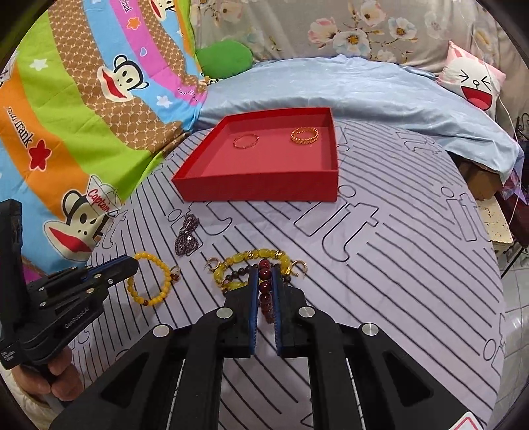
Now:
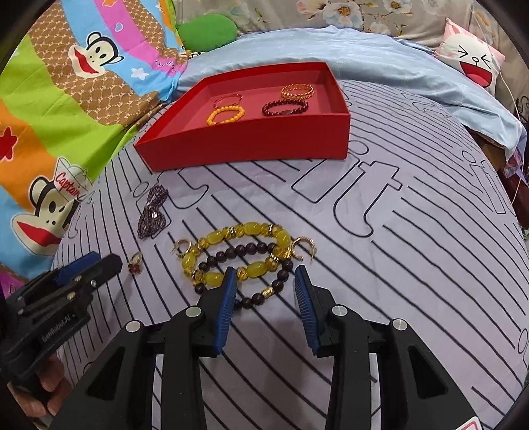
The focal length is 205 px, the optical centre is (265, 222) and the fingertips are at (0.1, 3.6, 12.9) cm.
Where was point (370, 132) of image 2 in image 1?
[360, 177]
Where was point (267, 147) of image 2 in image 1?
[277, 192]
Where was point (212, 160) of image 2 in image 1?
[235, 198]
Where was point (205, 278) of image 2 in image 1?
[230, 285]
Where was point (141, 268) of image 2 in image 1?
[178, 277]
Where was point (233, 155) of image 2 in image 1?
[251, 196]
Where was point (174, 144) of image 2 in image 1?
[205, 183]
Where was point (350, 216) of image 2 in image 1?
[334, 246]
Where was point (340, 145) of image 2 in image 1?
[331, 193]
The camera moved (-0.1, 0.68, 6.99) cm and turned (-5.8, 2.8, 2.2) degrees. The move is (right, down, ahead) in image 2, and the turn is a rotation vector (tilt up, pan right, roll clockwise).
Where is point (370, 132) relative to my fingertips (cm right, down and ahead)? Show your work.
In image 1: (360, 177)
Lens distortion: too large to triangulate
Estimated depth ≈ 20.5 cm
Right of the camera ≈ 12.5 cm
Down from the camera ≈ -10.7 cm
From the fingertips = (right, down, depth) − fingertips = (12.5, -10.7, 20.5) − (0.1, 3.6, 12.9) = (12.4, -14.3, 7.6) cm
Between the fingers? no
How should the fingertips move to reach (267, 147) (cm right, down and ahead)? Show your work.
In image 1: (277, 192)
Lens distortion: too large to triangulate
Estimated depth ≈ 18.7 cm
Right of the camera ≈ 0.2 cm
Down from the camera ≈ -7.2 cm
From the fingertips = (right, down, depth) − fingertips = (0.2, -7.2, 18.7) − (0.1, 3.6, 12.9) = (0.1, -10.8, 5.8) cm
Between the fingers? no
